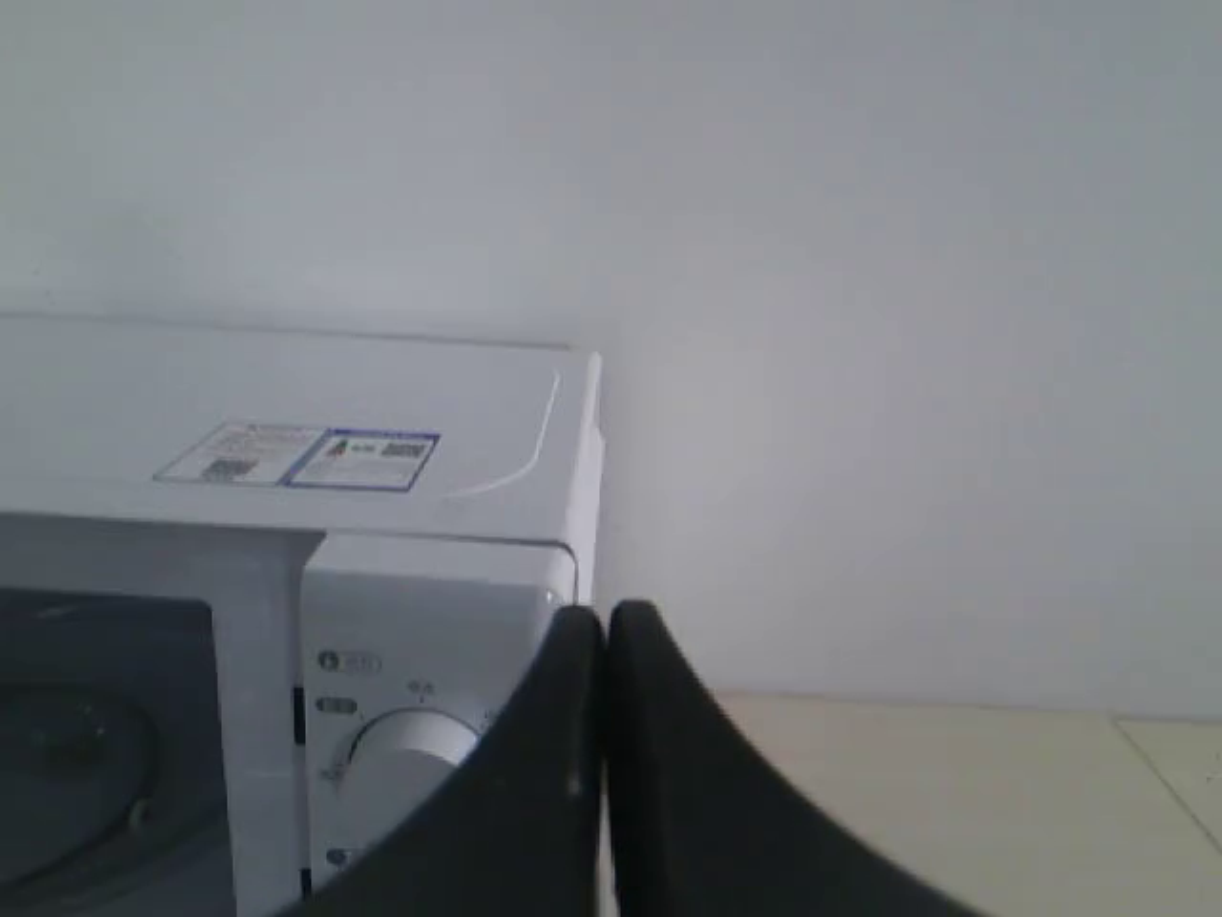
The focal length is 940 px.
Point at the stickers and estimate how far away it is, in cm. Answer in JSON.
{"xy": [316, 461], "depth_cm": 36.1}
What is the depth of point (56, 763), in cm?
46.5
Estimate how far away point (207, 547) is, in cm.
30.7
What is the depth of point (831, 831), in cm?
7.0
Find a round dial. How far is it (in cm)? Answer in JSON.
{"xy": [413, 744], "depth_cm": 28.1}
